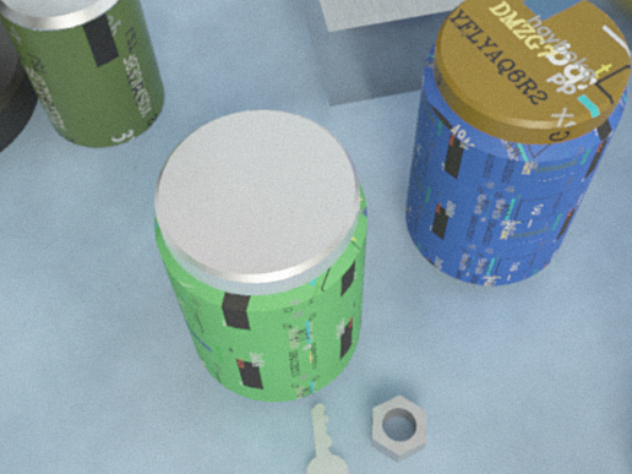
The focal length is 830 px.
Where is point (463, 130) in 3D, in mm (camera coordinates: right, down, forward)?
(62, -45, 352)

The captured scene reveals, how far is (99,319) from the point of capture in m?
0.45

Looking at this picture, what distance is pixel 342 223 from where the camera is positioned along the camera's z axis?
31.9 cm

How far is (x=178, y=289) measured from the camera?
343 mm

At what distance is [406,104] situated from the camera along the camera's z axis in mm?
516

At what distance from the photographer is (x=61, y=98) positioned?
0.46 meters

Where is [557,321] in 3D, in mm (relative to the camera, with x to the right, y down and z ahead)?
(127, 44, 441)

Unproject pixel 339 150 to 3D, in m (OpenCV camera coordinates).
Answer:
(0.010, -0.035, 0.336)

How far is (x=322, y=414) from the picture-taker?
16.36 inches

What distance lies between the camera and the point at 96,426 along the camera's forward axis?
41.7 cm

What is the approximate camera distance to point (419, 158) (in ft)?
1.32

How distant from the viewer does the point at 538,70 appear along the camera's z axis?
0.34 meters
